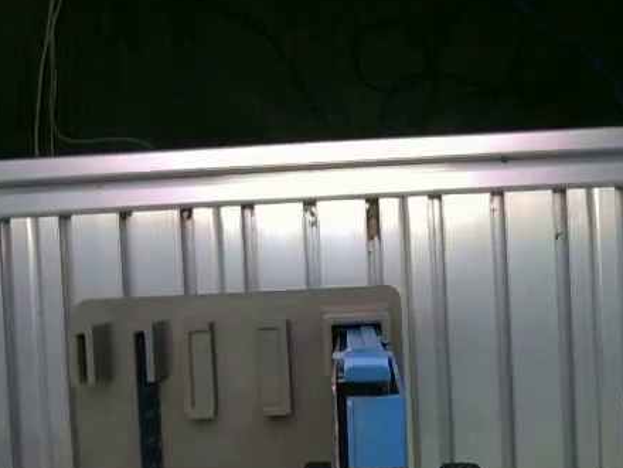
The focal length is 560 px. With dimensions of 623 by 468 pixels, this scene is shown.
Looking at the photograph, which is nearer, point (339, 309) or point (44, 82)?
point (339, 309)

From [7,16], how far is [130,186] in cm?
116.5

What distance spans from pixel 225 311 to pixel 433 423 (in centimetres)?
15.1

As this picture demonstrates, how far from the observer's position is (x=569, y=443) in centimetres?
34.1

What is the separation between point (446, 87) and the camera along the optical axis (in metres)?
1.199

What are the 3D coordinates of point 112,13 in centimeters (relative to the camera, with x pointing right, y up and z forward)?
(-42.9, 47.6, 127.7)

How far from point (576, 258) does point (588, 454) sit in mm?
127

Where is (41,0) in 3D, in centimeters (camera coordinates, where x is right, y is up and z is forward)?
(-58.8, 50.8, 129.7)

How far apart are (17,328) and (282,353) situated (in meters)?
0.178

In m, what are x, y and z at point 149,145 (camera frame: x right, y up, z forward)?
(-0.347, 0.189, 1.249)

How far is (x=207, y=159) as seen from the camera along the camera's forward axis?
370 mm

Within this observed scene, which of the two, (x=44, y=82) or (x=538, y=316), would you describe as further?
(x=44, y=82)

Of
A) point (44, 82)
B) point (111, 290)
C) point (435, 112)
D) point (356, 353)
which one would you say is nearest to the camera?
point (356, 353)

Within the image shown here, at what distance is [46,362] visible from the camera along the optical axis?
37.3cm

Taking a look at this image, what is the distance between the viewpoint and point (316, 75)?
48.20 inches

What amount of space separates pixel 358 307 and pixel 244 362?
0.080 m

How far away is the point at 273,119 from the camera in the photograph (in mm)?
1229

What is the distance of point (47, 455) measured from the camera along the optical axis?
1.214 feet

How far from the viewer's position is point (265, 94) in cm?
123.3

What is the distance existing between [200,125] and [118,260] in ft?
2.995

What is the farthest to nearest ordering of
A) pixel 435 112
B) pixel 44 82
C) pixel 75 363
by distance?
pixel 44 82, pixel 435 112, pixel 75 363

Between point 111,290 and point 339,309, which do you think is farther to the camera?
point 111,290

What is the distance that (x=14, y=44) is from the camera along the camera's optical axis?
4.252ft
